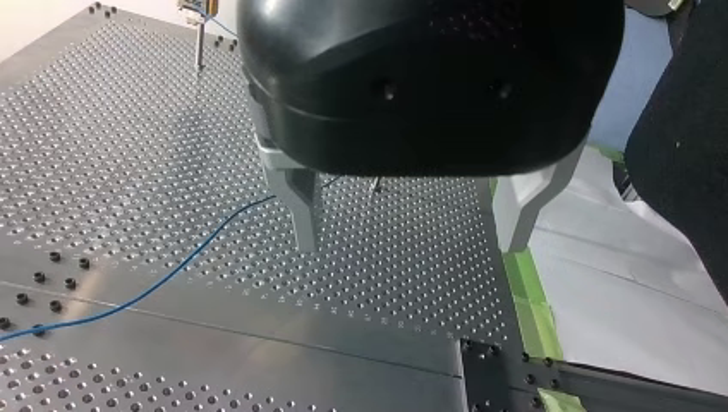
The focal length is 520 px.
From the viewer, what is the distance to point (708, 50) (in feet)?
3.07

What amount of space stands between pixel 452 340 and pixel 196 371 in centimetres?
28.2

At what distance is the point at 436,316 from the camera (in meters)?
0.63

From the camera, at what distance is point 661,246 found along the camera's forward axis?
36.15 inches

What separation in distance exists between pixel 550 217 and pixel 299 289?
1.602ft

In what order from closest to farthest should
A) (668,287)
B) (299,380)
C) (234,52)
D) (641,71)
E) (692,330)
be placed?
(299,380) → (692,330) → (668,287) → (234,52) → (641,71)

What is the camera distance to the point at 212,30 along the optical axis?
1090 millimetres

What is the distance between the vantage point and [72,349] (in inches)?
18.61

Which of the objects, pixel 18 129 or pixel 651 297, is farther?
pixel 651 297

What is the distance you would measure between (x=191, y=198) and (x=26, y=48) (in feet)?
1.45

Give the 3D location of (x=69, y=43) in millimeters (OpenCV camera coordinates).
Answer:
(-510, -304, 889)

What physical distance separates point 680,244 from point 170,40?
1018 millimetres

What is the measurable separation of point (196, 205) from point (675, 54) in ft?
3.25

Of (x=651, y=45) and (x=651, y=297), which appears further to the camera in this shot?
(x=651, y=45)

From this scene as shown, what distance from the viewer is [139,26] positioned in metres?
1.01

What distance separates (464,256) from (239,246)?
12.08 inches

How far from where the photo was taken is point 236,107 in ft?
2.87

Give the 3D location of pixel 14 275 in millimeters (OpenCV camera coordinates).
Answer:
(-350, 52, 515)

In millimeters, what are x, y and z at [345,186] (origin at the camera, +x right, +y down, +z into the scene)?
(-36, -54, 784)

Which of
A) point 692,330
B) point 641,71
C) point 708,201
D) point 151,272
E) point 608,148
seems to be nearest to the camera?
point 151,272

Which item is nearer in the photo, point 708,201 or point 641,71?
point 708,201

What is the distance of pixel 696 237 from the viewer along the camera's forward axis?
37.50 inches

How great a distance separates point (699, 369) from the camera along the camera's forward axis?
2.252 feet
